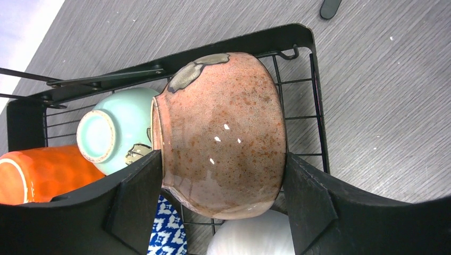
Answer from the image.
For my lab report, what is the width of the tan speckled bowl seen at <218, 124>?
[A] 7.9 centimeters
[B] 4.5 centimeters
A

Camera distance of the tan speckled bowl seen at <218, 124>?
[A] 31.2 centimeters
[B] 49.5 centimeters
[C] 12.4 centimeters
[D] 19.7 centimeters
C

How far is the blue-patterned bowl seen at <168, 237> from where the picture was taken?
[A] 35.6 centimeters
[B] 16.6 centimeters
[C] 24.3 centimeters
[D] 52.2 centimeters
C

